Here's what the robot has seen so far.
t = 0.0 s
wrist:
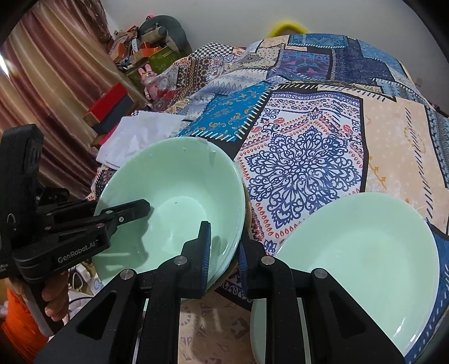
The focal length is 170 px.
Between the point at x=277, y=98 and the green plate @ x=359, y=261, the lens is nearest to the green plate @ x=359, y=261.
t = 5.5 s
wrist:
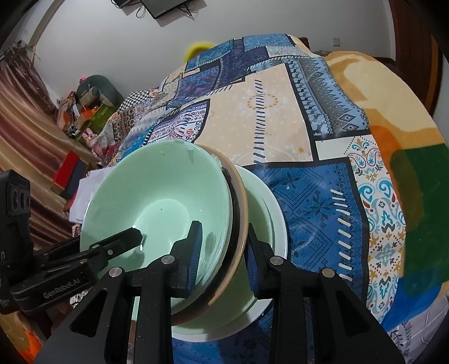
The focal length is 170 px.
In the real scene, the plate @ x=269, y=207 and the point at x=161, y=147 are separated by 0.11 m, point to point.
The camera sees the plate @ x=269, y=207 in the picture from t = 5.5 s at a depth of 0.14 m.
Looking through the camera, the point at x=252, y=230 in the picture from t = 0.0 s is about 0.17 m away.
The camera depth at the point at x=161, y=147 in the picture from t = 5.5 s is 0.15 m.
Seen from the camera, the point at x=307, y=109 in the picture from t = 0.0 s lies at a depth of 0.23 m.
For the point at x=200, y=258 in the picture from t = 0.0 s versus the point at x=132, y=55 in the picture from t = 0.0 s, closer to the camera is the point at x=200, y=258 in the picture from t = 0.0 s.
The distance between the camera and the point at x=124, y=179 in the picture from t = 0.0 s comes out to 0.16 m.
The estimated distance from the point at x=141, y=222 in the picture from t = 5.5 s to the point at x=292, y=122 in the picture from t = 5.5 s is 0.22 m.
